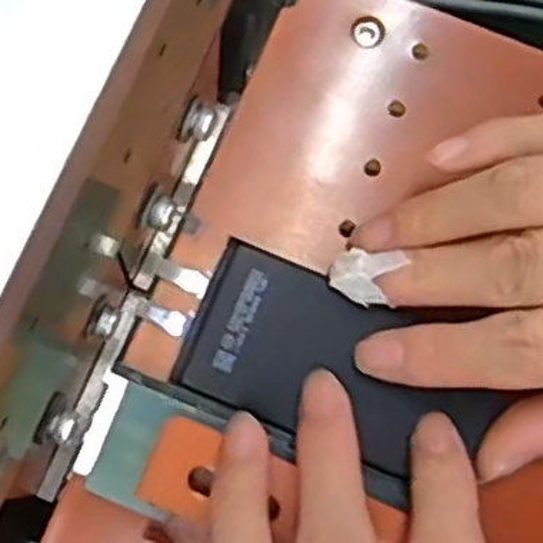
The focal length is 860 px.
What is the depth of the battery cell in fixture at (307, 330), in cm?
23.3
